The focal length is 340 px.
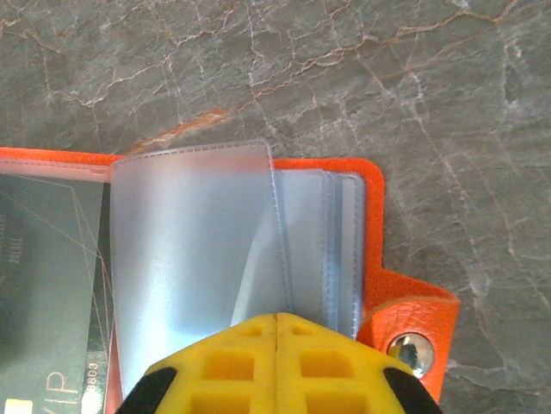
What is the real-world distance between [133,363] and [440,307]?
0.087m

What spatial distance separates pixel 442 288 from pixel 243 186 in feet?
0.193

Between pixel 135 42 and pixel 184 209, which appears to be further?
pixel 135 42

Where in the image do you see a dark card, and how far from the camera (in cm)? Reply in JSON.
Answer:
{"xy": [47, 284], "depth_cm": 10.9}

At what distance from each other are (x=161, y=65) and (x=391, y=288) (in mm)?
110

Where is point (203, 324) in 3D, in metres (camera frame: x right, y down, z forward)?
(-0.021, 0.034, 0.095)

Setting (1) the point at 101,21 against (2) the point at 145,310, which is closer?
(2) the point at 145,310

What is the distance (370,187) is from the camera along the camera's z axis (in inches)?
3.62

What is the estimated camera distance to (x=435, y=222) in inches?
3.46

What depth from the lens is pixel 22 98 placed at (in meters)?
0.151

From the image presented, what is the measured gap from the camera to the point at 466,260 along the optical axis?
0.085m

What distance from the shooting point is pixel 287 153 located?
0.104 m

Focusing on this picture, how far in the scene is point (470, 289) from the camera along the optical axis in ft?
0.275

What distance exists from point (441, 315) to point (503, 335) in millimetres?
18

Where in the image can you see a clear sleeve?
[194,249]

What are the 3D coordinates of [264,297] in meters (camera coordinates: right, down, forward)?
(-0.004, 0.026, 0.093)

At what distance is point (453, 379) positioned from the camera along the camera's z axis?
83 millimetres

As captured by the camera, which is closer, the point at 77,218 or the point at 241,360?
the point at 241,360

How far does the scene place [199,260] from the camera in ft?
0.312
